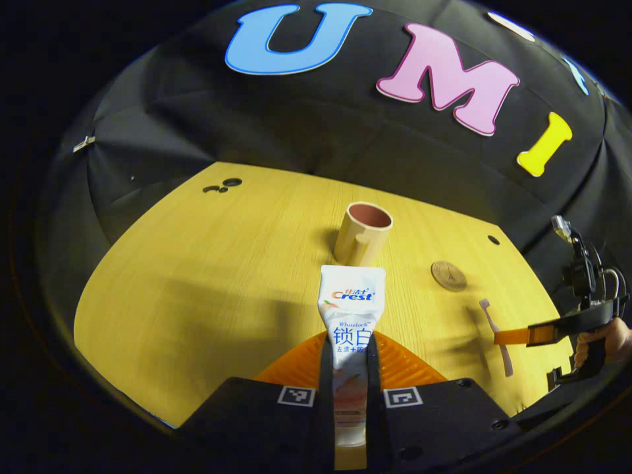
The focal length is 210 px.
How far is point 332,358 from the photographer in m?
0.105

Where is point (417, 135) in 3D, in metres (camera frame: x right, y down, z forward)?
(0.243, -0.296, 0.432)

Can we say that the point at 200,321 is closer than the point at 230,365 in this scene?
No

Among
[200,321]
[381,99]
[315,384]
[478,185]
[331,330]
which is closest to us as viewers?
[315,384]

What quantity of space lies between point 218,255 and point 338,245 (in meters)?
0.203

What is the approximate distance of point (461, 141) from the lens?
0.408 meters

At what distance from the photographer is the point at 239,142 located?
20.32 inches

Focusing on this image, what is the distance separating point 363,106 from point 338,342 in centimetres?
51.6

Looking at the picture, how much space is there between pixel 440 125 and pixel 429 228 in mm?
319

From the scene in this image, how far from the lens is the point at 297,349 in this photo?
0.113m

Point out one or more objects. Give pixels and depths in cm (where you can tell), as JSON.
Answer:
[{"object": "white toothpaste tube", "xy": [351, 304], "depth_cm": 13.1}, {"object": "wooden desktop", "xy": [195, 263], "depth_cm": 30.4}, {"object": "round brown coaster", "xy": [448, 276], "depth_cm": 37.1}, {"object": "toothbrush", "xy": [506, 360]}, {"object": "black cloth wall", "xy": [340, 145], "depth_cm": 50.1}, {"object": "beige cup", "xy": [363, 232], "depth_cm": 29.6}]

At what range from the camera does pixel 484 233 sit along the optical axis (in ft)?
1.792

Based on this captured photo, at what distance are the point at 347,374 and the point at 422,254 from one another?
1.270ft

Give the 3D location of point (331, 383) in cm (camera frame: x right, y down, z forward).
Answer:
(0.3, 7.7, 7.6)

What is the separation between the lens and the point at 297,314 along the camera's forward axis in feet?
0.885

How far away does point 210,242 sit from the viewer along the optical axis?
13.55 inches

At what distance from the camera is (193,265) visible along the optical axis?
29.9 centimetres

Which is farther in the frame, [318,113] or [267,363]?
[318,113]
